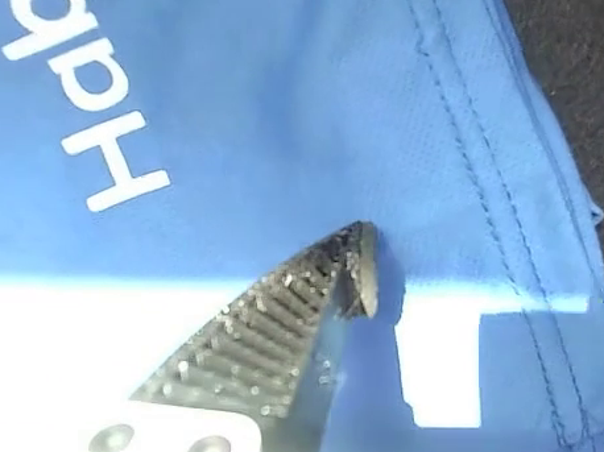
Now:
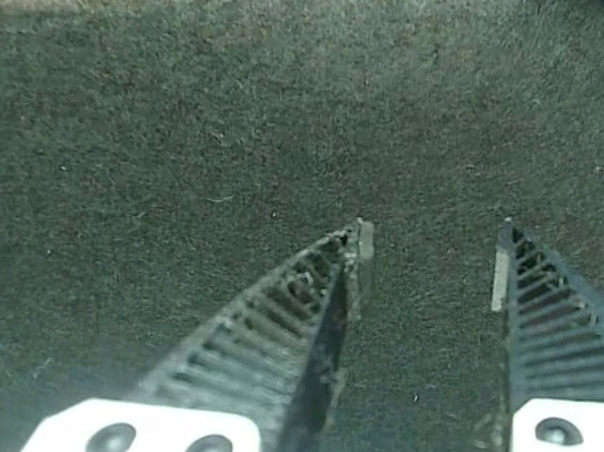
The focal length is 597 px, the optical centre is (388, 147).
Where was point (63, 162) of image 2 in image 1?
out of view
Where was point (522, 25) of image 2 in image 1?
out of view
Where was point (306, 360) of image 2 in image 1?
on the gripper
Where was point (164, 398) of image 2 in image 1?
on the gripper
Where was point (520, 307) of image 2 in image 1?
on the gripper
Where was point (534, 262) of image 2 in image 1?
on the gripper
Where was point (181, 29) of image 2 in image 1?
out of view
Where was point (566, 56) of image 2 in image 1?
out of view
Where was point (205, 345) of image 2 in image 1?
on the gripper
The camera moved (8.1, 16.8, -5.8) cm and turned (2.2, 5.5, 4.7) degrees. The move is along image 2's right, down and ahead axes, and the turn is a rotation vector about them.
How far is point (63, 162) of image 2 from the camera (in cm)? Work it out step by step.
Same point in image 1: out of view, so can't triangulate
Depth by eye: about 23.0 cm
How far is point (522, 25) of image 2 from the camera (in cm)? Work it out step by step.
Same point in image 1: out of view, so can't triangulate
Depth by eye: about 22.0 cm
